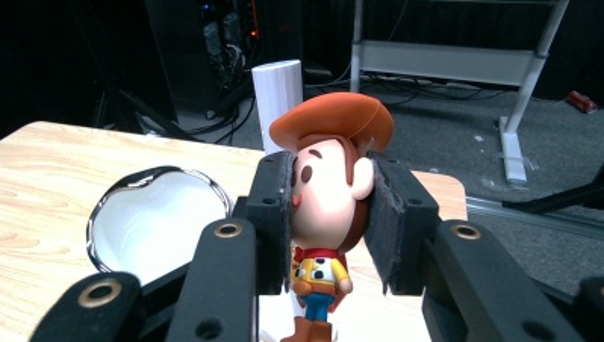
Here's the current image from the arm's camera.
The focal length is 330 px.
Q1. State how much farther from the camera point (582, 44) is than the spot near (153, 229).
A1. Approx. 125.5 cm

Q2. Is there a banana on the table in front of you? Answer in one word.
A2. No

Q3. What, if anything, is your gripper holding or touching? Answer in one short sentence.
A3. My gripper is holding a cowboy figurine by its head.

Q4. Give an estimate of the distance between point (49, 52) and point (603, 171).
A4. Approx. 195.4 cm

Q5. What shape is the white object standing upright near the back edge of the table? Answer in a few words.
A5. A tall cylinder

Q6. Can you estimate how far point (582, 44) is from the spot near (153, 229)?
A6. Approx. 209.1 cm

